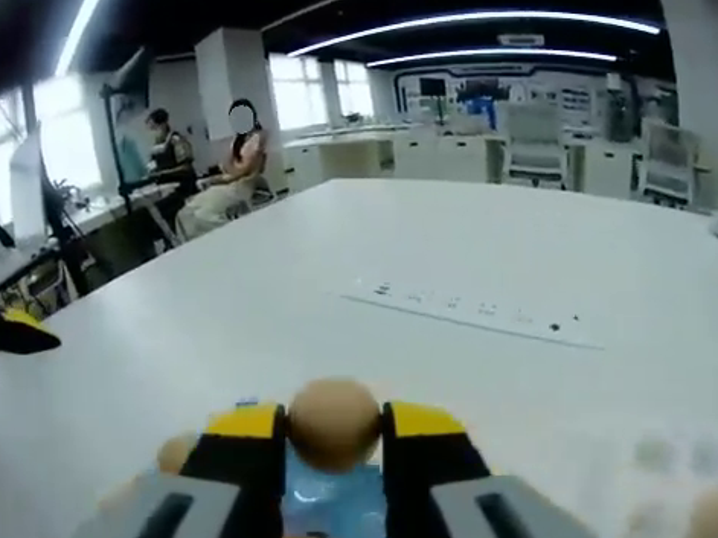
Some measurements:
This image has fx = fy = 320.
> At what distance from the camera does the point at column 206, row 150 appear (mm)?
Approx. 4262 mm.
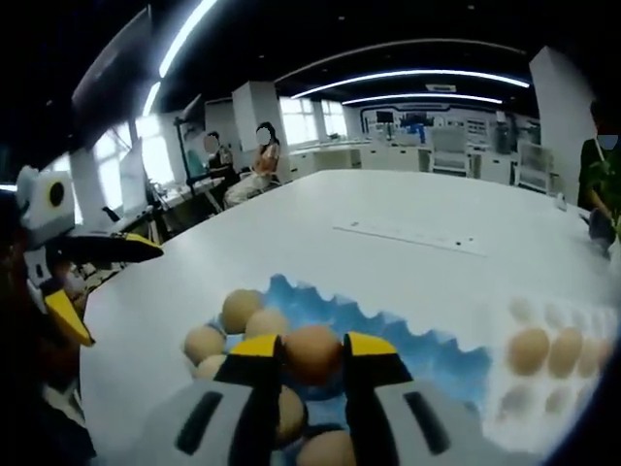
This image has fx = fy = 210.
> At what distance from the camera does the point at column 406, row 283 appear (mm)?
Approx. 230 mm.
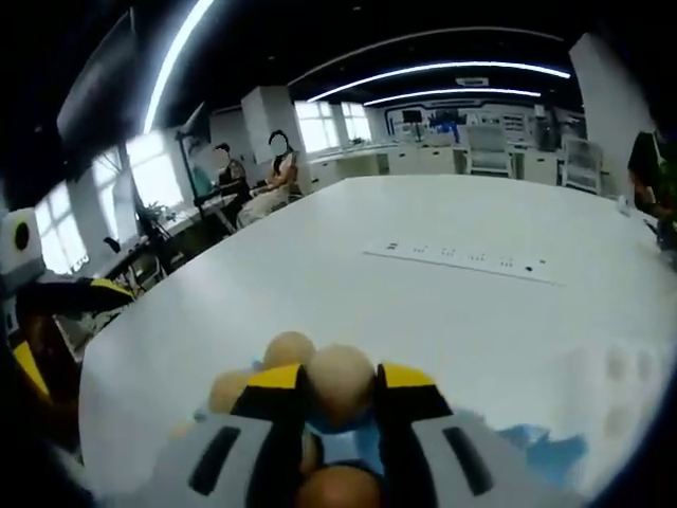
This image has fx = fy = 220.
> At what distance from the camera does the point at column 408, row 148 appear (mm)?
Approx. 2137 mm.
